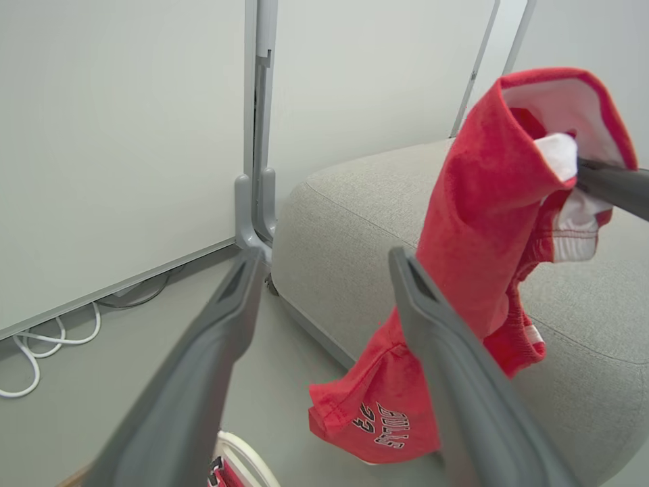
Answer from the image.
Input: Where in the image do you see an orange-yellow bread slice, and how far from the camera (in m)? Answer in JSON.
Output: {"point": null, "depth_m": null}
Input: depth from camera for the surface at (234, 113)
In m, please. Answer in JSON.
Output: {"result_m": 0.672}
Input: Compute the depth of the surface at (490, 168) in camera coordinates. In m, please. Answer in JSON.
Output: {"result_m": 0.130}
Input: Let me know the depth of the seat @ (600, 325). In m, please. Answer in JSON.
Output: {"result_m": 0.322}
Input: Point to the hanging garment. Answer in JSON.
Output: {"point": [486, 223]}
